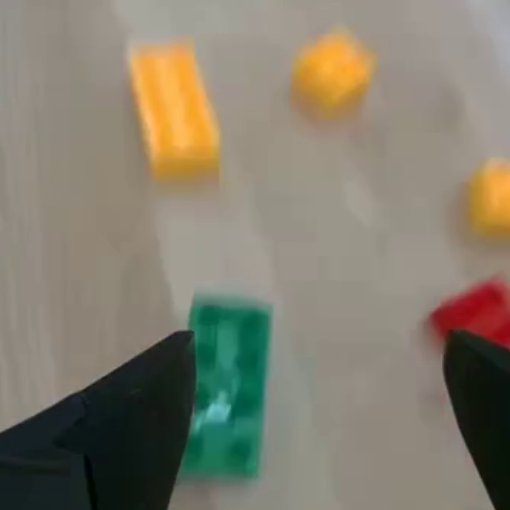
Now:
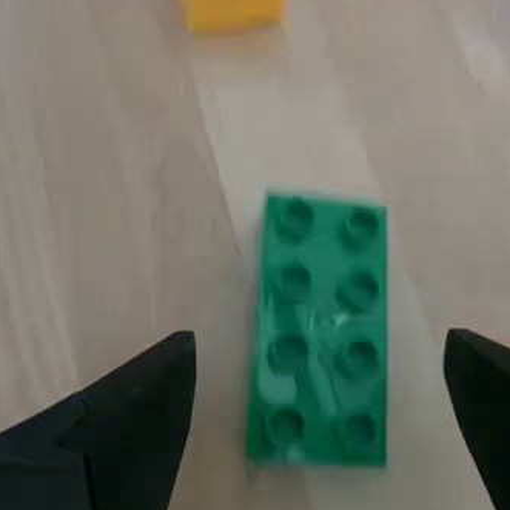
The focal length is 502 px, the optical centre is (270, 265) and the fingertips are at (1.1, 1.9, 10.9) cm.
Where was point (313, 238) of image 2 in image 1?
[219, 331]
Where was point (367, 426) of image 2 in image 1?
[246, 450]
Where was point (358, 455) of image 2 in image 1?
[240, 469]
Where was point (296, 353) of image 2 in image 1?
[204, 403]
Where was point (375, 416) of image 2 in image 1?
[252, 444]
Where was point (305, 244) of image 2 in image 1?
[214, 334]
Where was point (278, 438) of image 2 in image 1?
[187, 454]
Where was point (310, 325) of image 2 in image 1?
[214, 386]
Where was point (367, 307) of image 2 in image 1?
[252, 375]
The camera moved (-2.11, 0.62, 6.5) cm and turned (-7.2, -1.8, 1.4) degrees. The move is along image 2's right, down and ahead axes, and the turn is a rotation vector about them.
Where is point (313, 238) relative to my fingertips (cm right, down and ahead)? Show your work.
Same point in image 1: (219, 331)
Lens distortion: small
Without the rotation = (219, 331) rotated by (7.2, 1.8, -1.4) degrees = (236, 268)
Shift in x = 236 - 313 = -77 px
Pixels from centre = 236 - 270 = -34 px
Depth = (focal length × move right - pixels from centre × move ahead) / shift = (502 × (-2.11) - (-34) × 6.5) / (-77) = (-1059.22 - (-221)) / (-77) = -838.22 / (-77) = 10.9 cm
Right of the camera = (x - centre x) × depth / focal length = (313 - 270) × 10.9 / 502 = 0.9 cm
Down from the camera = (y - centre y) × depth / focal length = (238 - 265) × 10.9 / 502 = -0.6 cm
Offset = (right, down, depth) - fingertips = (0.9, -0.6, 10.9) - (1.1, 1.9, 10.9) = (-0.2, -2.5, 0.0) cm
Between the fingers? no
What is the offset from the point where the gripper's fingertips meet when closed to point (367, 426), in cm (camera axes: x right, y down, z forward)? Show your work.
Same point in image 1: (246, 450)
Lens distortion: small
Without the rotation = (246, 450) rotated by (7.2, 1.8, -1.4) degrees = (266, 381)
Shift in x = 266 - 367 = -101 px
Pixels from centre = 266 - 270 = -4 px
Depth = (focal length × move right - pixels from centre × move ahead) / shift = (502 × (-2.11) - (-4) × 6.5) / (-101) = (-1059.22 - (-26)) / (-101) = -1033.22 / (-101) = 10.2 cm
Right of the camera = (x - centre x) × depth / focal length = (367 - 270) × 10.2 / 502 = 2.0 cm
Down from the camera = (y - centre y) × depth / focal length = (426 - 265) × 10.2 / 502 = 3.3 cm
Offset = (right, down, depth) - fingertips = (2.0, 3.3, 10.2) - (1.1, 1.9, 10.9) = (0.9, 1.4, -0.7) cm
Between the fingers? maybe
